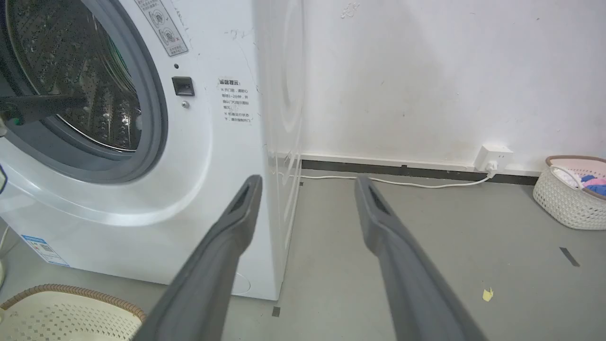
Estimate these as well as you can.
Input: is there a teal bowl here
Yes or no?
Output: No
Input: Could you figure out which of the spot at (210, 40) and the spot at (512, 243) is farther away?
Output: The spot at (512, 243)
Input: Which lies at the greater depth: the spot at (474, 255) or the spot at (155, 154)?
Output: The spot at (474, 255)
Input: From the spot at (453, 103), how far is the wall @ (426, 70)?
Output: 15 cm
